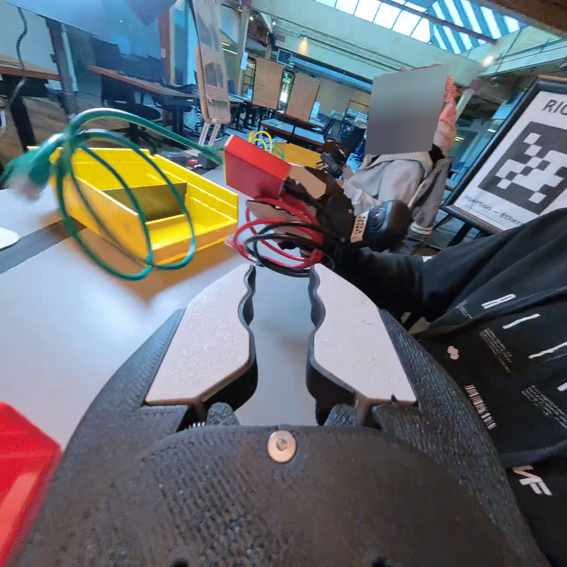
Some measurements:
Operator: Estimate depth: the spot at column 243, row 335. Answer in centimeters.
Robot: About 8.1cm
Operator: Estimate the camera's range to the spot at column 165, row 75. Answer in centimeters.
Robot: About 402.1cm
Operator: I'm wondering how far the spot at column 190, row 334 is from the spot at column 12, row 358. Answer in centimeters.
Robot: About 29.6cm
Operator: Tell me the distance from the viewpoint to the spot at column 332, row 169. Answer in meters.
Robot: About 0.895m
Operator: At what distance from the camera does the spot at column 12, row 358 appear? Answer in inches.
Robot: About 9.5in
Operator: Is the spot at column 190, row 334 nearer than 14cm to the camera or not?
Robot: Yes
